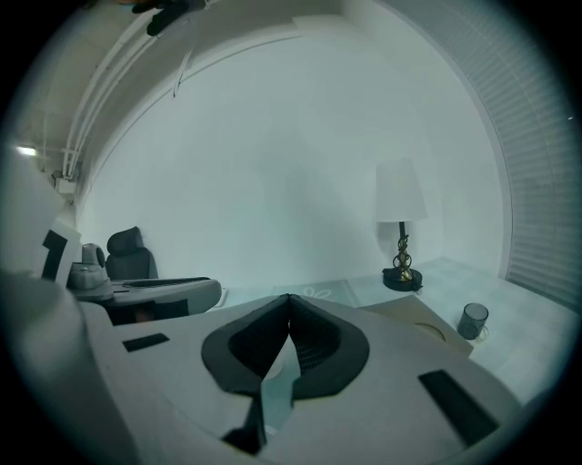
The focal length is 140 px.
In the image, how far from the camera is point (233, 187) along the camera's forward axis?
0.499 meters

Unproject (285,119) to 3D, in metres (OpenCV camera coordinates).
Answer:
(-0.022, -0.430, 0.446)

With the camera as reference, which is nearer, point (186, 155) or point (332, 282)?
point (332, 282)

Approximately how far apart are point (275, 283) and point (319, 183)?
16.01 inches

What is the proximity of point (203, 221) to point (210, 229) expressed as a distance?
52 millimetres

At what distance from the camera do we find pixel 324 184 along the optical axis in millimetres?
457

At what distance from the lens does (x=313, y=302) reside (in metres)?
0.093

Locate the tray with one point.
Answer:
(427, 322)

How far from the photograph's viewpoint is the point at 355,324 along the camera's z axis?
0.062 metres

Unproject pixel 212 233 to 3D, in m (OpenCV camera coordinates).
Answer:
(-0.331, 0.014, 0.528)

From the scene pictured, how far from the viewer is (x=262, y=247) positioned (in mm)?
505

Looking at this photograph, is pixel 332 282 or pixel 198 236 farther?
pixel 198 236

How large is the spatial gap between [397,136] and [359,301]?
60.7 cm

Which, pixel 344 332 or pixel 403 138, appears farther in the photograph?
pixel 403 138

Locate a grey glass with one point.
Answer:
(472, 321)

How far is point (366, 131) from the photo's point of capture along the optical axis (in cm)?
41.0

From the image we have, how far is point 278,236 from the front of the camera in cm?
49.4

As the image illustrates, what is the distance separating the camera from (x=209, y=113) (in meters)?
0.485

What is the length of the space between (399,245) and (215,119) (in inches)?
35.00

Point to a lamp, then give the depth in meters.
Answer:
(400, 264), 0.352 meters
